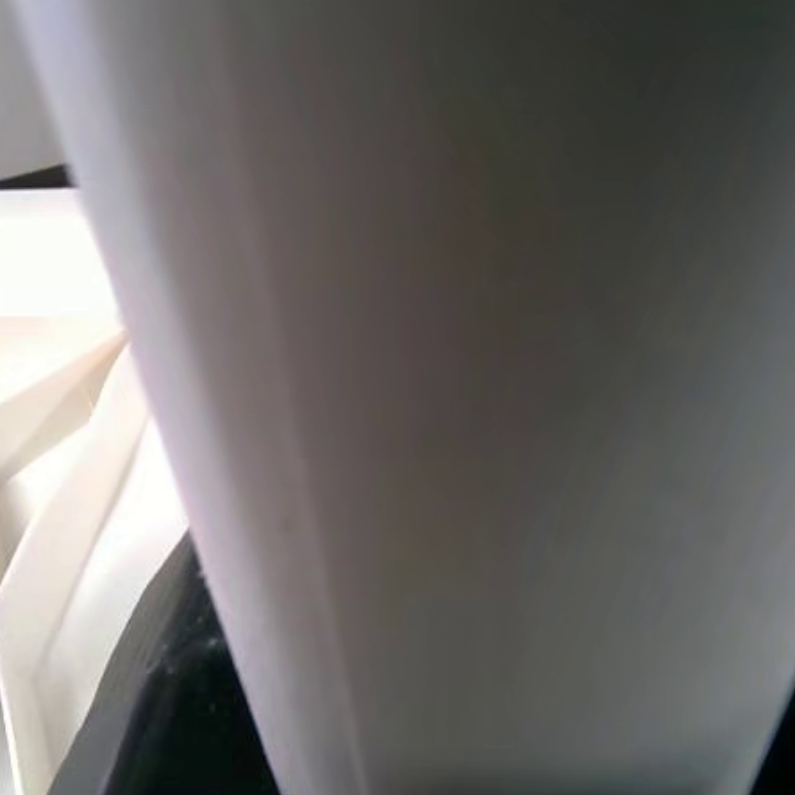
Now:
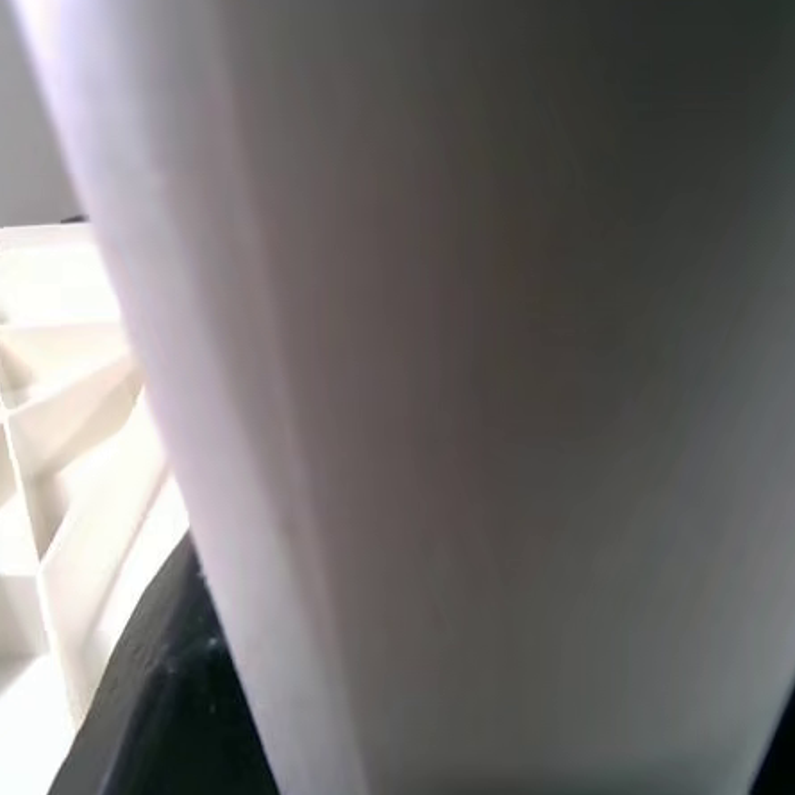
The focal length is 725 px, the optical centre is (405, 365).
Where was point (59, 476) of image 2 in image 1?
[14, 483]
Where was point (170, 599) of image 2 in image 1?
on the gripper
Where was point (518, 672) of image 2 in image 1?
out of view
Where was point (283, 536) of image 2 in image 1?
moved
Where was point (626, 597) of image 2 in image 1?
out of view
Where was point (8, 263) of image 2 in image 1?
out of view
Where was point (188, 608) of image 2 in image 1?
on the gripper
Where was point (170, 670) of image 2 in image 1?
on the gripper
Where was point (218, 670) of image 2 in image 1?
on the gripper
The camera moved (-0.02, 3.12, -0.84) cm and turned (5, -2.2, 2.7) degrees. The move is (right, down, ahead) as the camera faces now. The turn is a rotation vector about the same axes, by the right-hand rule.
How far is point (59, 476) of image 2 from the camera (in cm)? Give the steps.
Match in image 1: (14, 483)
Lens distortion: small
Corrected for the turn = (14, 483) rotated by (-5, 2.2, -2.7) degrees = (50, 564)
Shift in y = 564 - 476 = 88 px
Pixels from centre = 564 - 365 = 199 px
Depth = (focal length * move down - pixels from centre * move ahead) / shift = (725 * 3.12 - 199 * (-0.84)) / 88 = (2262 - (-167.16)) / 88 = 2429.16 / 88 = 27.6 cm
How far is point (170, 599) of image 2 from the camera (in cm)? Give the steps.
Match in image 1: it moves with the camera, so can't triangulate
Depth: about 6.6 cm
